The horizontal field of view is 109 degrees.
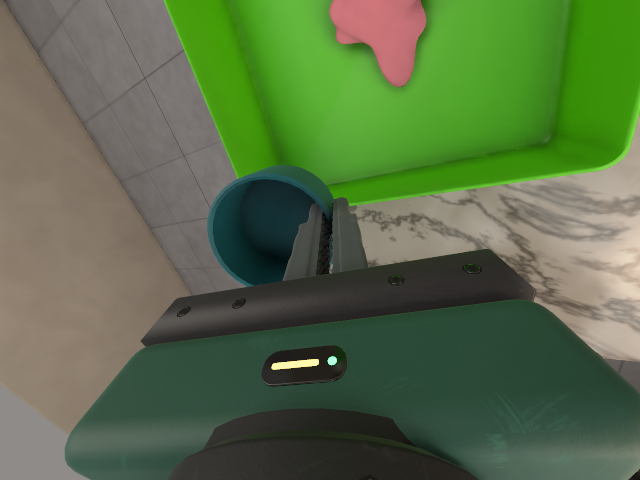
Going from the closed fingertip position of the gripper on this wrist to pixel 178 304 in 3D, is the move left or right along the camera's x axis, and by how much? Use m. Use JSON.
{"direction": "left", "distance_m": 0.061}

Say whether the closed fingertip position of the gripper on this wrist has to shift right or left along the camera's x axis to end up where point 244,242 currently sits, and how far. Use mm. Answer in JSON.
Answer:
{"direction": "left", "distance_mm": 80}

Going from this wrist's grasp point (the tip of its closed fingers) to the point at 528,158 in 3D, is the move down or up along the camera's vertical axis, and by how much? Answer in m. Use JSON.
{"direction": "up", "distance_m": 0.081}

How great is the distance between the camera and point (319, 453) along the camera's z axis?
0.030m

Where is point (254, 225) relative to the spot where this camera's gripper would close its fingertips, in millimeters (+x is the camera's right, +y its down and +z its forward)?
(-72, 7, 34)

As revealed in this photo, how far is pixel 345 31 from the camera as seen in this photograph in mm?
320

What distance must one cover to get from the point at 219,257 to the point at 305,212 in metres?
0.082

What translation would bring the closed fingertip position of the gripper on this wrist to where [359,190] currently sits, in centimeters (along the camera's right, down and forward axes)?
(5.4, -5.9, 18.3)

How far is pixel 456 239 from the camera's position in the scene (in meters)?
0.430

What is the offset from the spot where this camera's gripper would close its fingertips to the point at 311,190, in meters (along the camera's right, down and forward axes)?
(-0.015, -0.011, -0.034)

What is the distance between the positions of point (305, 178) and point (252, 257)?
0.303ft

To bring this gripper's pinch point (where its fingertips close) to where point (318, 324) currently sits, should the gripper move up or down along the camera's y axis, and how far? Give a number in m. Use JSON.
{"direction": "down", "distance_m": 0.043}

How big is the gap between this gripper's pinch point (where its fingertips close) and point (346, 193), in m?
0.199

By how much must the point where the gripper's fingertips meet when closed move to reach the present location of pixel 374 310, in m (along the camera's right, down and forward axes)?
(0.005, 0.039, -0.125)

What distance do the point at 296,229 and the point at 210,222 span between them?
7.8 cm

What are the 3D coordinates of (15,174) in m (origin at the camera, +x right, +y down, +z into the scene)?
(-2.125, -0.457, 1.594)

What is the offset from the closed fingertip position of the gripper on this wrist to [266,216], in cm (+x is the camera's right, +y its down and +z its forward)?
(-6.0, -0.1, 3.0)

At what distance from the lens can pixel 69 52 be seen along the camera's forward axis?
5.353ft

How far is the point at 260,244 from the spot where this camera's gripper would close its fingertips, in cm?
8.4

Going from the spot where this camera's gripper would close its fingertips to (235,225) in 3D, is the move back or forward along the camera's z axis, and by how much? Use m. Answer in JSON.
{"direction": "forward", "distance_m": 0.022}
